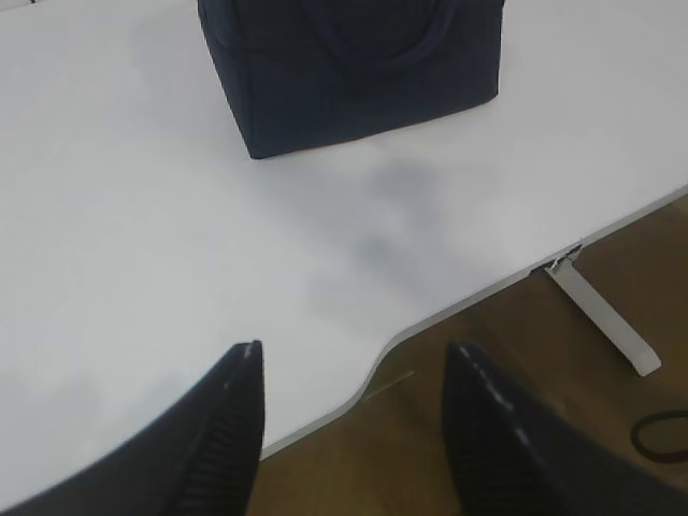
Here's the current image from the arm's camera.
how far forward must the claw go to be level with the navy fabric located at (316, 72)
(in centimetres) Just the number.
32.5

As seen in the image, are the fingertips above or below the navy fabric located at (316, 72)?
below

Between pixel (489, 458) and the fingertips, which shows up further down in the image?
pixel (489, 458)

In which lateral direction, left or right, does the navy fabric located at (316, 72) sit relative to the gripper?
left

